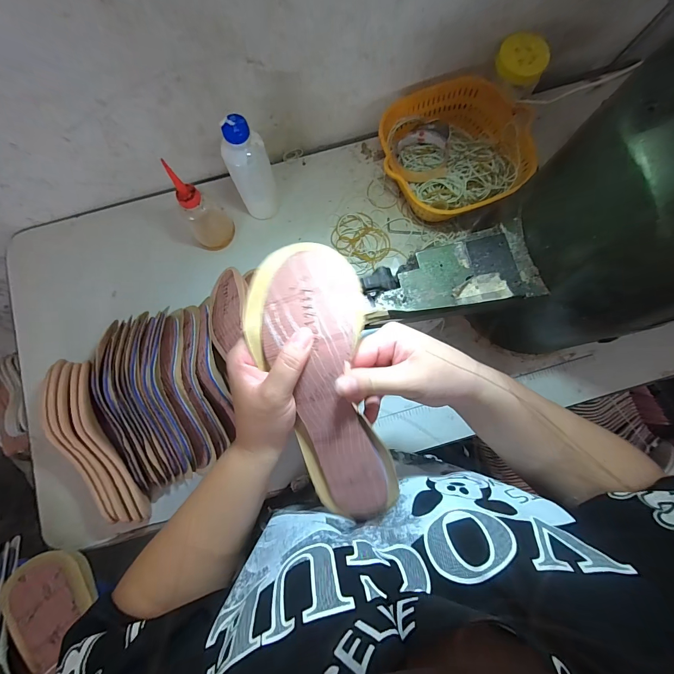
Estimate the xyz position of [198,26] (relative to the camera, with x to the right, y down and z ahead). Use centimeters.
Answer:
(-14.8, -33.3, 35.5)

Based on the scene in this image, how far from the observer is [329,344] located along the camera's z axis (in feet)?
0.882

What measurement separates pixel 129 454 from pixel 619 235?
595mm

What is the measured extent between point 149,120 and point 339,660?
0.585 m

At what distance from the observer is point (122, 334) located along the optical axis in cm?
46.5

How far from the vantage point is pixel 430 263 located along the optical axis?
1.151 ft

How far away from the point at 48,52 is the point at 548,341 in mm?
664

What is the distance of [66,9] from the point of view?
0.306 m

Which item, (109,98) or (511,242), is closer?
(511,242)

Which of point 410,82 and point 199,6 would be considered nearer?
point 199,6

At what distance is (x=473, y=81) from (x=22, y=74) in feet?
1.866

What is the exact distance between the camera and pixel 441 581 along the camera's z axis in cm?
20.9

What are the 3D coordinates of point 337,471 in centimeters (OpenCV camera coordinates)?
(0.0, 12.1, 29.7)

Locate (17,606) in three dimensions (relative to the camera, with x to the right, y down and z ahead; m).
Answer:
(-0.396, 0.334, 0.410)

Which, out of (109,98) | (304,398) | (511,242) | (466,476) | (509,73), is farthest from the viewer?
(509,73)

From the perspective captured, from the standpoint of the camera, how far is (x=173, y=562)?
28.9 cm

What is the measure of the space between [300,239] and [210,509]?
1.347 feet

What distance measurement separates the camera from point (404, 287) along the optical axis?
348 millimetres

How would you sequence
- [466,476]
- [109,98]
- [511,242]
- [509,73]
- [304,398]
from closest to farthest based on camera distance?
1. [304,398]
2. [466,476]
3. [511,242]
4. [109,98]
5. [509,73]

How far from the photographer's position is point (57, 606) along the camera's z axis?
42.1cm

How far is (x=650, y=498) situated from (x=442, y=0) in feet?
1.868

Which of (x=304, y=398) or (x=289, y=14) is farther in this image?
(x=289, y=14)

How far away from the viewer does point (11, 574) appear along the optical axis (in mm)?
420
